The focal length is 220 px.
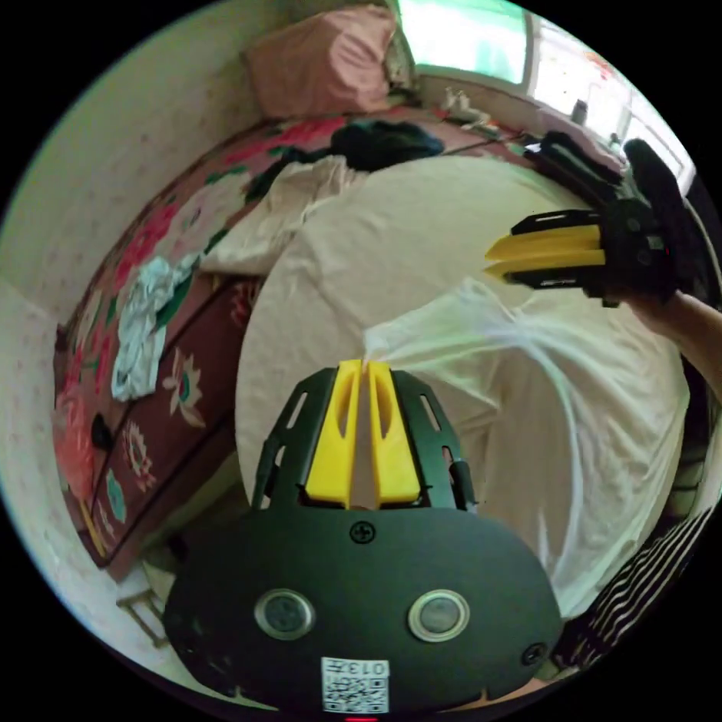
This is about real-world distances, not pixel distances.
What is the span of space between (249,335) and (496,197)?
1.799ft

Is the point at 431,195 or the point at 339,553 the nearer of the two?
the point at 339,553

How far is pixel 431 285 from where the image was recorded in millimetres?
280

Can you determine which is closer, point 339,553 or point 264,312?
point 339,553

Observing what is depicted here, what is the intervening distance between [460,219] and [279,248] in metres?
0.333

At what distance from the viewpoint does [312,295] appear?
30.0 cm

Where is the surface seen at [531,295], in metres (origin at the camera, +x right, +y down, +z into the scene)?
(0.265, -0.104, 0.264)

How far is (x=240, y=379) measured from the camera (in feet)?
0.913

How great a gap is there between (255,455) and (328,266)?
286mm

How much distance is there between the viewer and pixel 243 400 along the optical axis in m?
0.269

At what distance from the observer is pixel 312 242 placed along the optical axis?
0.330 meters

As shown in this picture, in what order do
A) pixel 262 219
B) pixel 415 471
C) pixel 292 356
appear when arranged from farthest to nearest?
pixel 262 219
pixel 292 356
pixel 415 471

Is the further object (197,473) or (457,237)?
(197,473)

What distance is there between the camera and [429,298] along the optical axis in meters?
0.274

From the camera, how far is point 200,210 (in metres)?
0.604

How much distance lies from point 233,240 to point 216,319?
202 mm

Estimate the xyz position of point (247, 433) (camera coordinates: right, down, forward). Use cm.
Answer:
(-15.2, 9.6, 25.6)

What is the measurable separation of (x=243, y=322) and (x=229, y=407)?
16.2cm

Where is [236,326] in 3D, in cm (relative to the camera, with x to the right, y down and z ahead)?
(-23.9, -6.8, 37.3)

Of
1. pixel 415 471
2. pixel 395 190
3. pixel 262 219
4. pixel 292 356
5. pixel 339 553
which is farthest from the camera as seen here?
pixel 262 219

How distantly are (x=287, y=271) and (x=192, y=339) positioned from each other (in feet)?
0.891

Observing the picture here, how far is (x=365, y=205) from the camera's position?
1.131 feet

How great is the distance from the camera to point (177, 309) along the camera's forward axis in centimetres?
42.0
